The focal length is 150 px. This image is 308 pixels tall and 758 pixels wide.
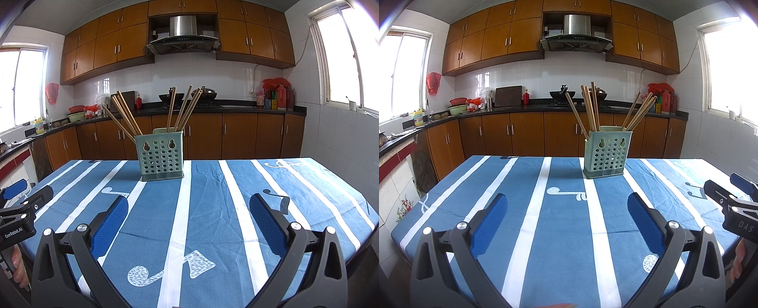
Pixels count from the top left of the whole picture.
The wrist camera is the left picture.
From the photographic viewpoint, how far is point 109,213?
8.3cm

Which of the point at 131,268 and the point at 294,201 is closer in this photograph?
the point at 131,268

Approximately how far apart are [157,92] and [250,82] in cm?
138.1

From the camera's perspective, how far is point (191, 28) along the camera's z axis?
1350 mm

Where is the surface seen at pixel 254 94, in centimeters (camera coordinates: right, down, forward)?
(97.7, -89.3, 190.4)

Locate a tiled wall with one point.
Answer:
(343, 137)

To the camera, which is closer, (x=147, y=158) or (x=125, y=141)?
(x=147, y=158)

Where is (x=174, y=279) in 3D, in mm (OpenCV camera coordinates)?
(-21, 182, 154)

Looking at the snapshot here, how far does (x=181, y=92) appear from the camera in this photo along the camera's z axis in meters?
1.937

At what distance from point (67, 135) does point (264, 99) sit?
2.729 meters

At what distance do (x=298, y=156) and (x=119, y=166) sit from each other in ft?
6.824

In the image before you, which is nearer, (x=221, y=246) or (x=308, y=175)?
(x=221, y=246)

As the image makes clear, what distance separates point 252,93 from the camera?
6.240 ft

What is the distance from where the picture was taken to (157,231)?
24.7cm

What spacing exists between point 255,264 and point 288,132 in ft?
5.904

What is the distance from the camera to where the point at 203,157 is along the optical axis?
1.660 m

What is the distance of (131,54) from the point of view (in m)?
1.419

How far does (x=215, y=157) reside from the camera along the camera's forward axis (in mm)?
1657
